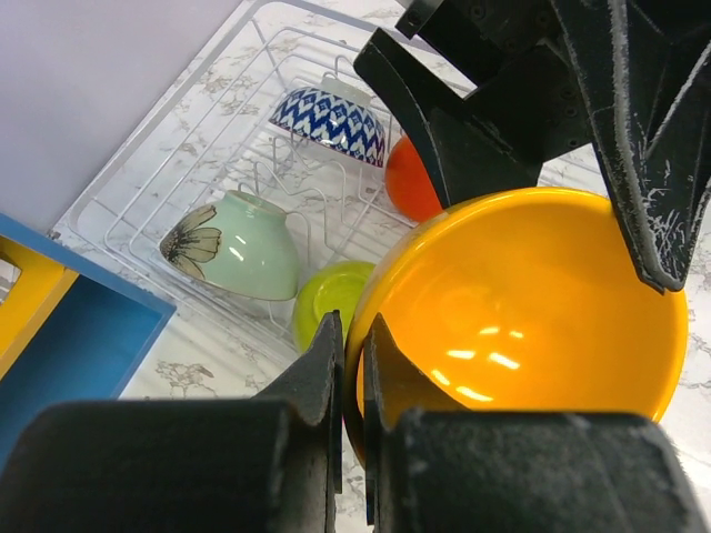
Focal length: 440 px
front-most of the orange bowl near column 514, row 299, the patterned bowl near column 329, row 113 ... orange bowl
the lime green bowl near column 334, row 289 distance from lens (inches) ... 13.7
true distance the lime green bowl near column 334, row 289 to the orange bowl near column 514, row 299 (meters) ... 0.195
